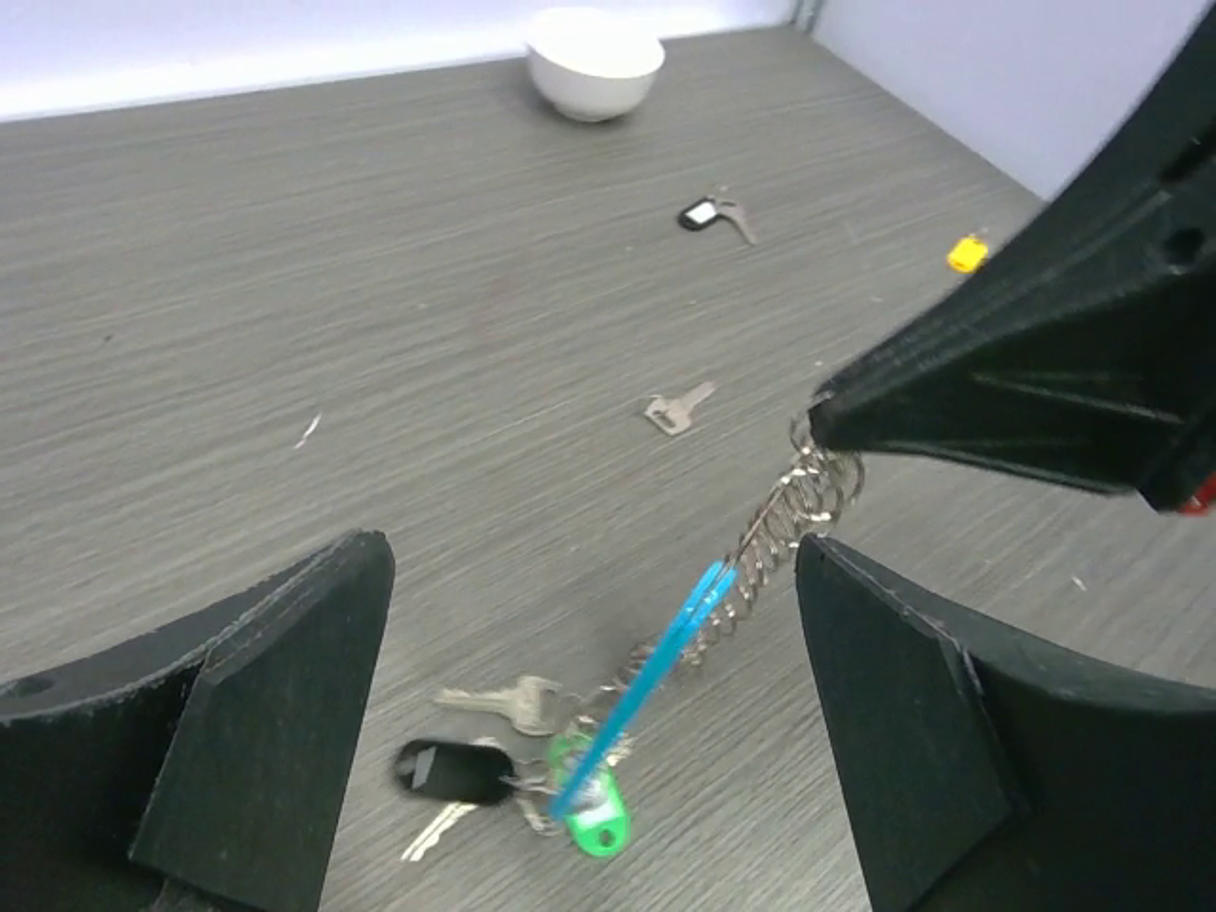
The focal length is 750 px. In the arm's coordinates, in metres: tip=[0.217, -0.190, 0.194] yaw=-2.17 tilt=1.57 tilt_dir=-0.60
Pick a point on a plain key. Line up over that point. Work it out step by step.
Plain key: at (675, 403)
Going straight down, the gripper lands at: (519, 803)
Offset right in the image ≈ 0.074 m
Offset up in the image ≈ 0.219 m
Image right, in the arm's axes = (cos(yaw), sin(yaw)) = (cos(-2.17), sin(-2.17)) = (-0.564, -0.826)
Image up, in the arm's axes = (-sin(yaw), cos(yaw)) = (0.826, -0.564)
Move = offset right · image right + offset up · image up = 0.074 · (-0.564, -0.826) + 0.219 · (0.826, -0.564) = (0.139, -0.185) m
New position = tip + move = (0.217, -0.190) + (0.139, -0.185) = (0.356, -0.375) m
Length of the move = √(0.139² + (-0.185)²) = 0.231 m
Lined up to begin with (within 0.02 m)? 0.231 ≥ 0.02, so no
